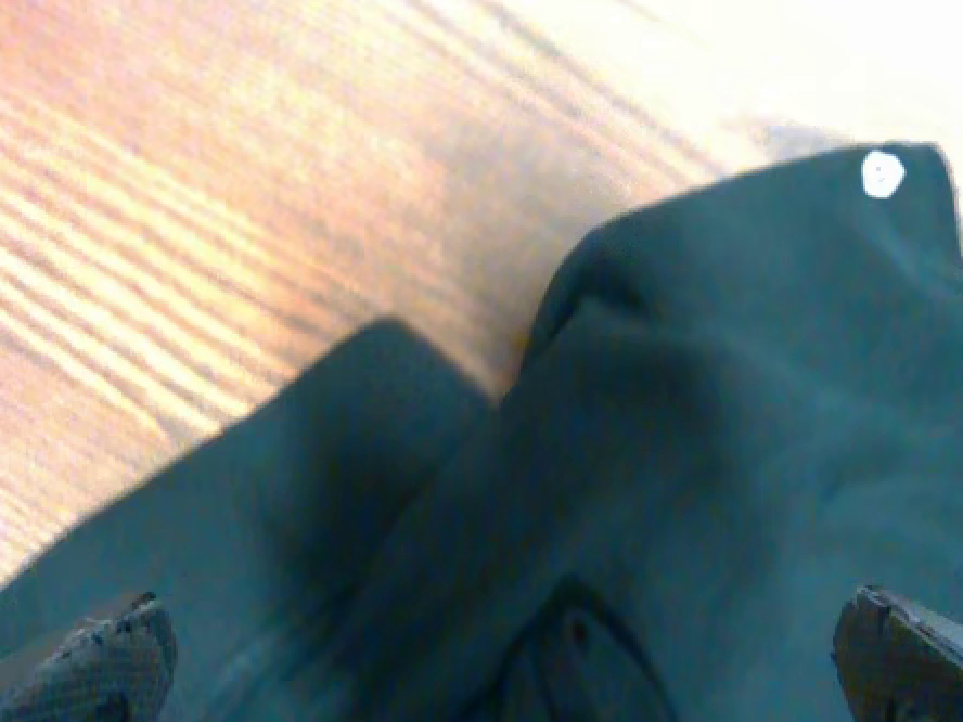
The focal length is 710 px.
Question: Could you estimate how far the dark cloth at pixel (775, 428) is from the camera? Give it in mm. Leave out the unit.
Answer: 259

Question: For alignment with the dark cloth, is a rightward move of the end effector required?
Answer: Yep.

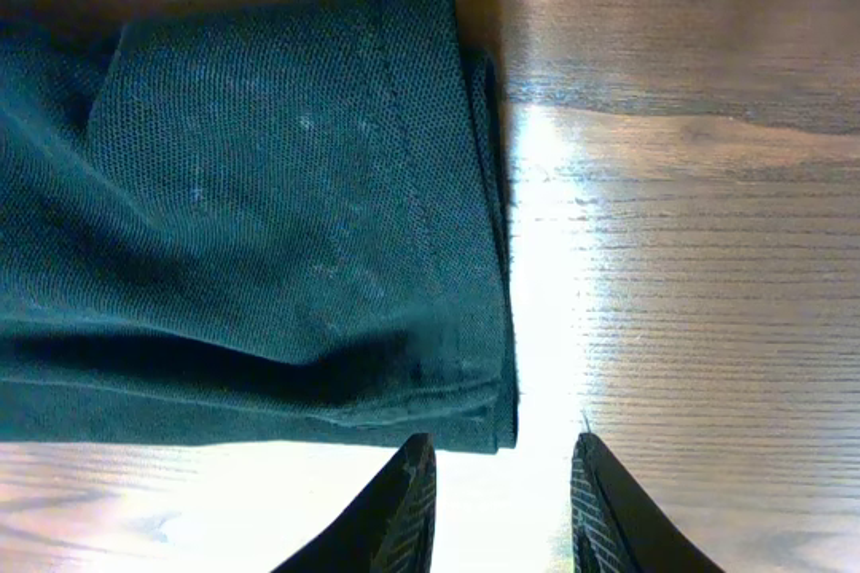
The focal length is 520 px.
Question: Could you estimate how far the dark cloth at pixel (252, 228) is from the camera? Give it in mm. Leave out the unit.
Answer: 134

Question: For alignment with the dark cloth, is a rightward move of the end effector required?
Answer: Nope.

